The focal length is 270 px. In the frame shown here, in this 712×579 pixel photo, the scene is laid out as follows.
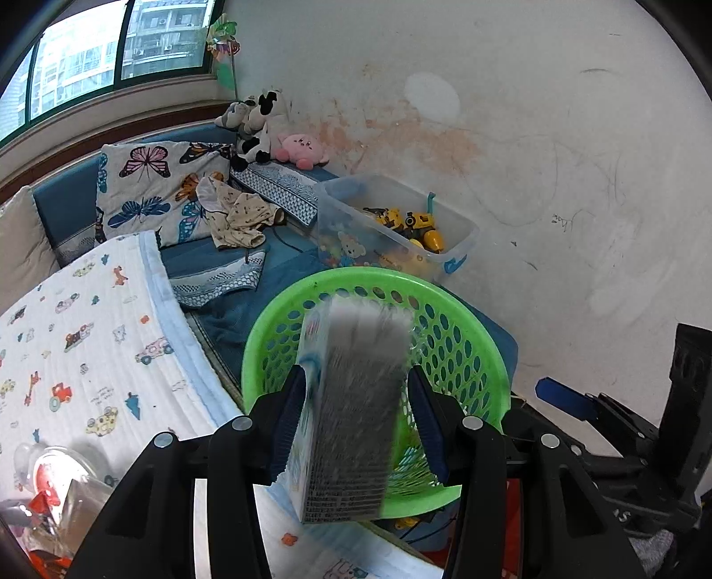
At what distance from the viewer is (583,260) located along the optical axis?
0.574 m

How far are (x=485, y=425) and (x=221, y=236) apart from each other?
962mm

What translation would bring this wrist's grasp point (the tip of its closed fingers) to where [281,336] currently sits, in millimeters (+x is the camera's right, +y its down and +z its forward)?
(-79, 1, 158)

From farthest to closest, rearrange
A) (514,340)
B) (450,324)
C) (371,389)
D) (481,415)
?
(514,340)
(450,324)
(481,415)
(371,389)

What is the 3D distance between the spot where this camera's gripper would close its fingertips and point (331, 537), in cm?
15.6

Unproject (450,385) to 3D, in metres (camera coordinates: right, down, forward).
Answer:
(0.127, 0.110, 0.339)

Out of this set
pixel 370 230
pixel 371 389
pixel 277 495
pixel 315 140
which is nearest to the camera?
pixel 371 389

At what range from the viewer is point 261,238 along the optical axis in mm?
878

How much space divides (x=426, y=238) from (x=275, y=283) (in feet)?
1.505

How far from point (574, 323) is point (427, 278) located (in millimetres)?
526

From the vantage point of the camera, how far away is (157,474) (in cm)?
4.7

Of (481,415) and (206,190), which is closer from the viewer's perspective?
(481,415)

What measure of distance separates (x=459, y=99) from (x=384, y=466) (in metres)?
0.880

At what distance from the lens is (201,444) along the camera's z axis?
0.068 meters

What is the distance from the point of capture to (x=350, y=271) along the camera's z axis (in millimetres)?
326

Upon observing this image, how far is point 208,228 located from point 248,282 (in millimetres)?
331

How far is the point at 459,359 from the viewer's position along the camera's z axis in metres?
0.324

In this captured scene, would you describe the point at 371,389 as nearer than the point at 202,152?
Yes

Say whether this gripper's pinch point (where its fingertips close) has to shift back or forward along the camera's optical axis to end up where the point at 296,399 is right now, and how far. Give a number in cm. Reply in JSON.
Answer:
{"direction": "back", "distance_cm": 3.4}

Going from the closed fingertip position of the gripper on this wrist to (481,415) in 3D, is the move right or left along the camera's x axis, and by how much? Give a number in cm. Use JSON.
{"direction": "right", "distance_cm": 13.9}

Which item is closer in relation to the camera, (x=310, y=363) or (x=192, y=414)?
(x=310, y=363)

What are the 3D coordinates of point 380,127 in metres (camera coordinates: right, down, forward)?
(0.087, -0.610, 0.808)

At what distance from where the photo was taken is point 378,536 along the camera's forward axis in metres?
0.165

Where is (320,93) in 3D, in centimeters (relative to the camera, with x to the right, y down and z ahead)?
(-13.9, -84.7, 86.6)

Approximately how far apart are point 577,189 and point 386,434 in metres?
0.795

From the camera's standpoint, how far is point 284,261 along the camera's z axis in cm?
85.1

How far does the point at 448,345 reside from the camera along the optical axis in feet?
1.105
